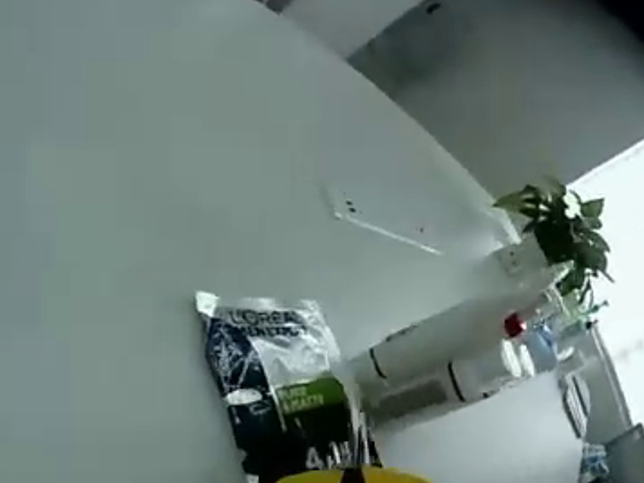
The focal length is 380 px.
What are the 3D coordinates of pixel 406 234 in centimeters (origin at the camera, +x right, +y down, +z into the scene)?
(12.2, -1.2, 54.8)

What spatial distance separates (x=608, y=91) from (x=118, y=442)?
302.2cm

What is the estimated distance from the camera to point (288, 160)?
16.13 inches

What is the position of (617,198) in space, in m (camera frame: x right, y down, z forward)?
(1.898, -0.355, 1.933)

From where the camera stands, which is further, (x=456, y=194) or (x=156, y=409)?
(x=456, y=194)

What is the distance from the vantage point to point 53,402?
0.131 meters

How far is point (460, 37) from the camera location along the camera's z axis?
108.10 inches

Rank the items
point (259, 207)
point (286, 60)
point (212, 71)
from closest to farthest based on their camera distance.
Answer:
point (259, 207)
point (212, 71)
point (286, 60)

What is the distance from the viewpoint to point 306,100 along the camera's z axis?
55.5cm

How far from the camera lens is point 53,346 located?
146 millimetres

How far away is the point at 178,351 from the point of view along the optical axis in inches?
7.75

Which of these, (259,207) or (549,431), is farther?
(549,431)

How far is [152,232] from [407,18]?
11.929ft

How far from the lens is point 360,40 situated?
2.548 meters

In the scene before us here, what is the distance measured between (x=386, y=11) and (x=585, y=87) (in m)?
1.506

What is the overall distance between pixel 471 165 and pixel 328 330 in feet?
8.563

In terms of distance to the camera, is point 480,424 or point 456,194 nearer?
point 480,424

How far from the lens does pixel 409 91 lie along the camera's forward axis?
2979mm

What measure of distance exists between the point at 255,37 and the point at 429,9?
3.177m

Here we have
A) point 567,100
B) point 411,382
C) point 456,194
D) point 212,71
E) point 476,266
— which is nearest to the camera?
point 411,382

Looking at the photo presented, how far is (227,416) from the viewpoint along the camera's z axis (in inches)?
7.61

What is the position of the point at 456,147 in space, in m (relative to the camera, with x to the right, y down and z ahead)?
(0.985, -0.722, 2.672)

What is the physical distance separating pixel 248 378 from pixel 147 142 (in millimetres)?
192
